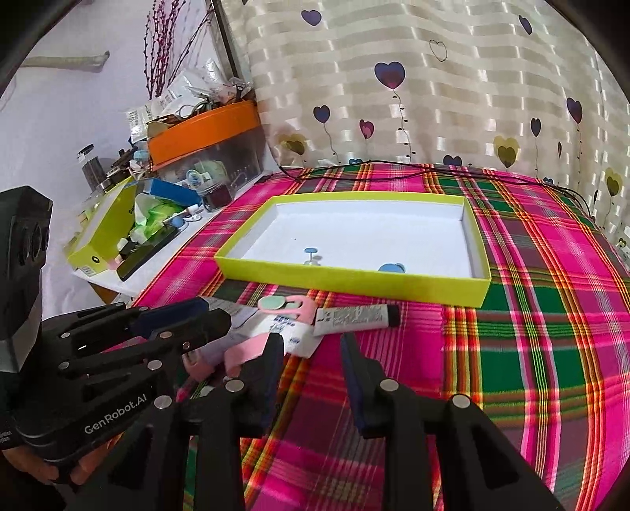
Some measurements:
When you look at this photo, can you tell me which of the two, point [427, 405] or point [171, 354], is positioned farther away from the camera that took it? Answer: Point [171, 354]
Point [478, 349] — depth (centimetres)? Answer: 14.9 cm
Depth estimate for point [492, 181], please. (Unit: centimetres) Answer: 34.9 cm
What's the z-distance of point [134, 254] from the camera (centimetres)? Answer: 41.9 cm
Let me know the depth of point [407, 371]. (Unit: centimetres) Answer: 15.6 cm
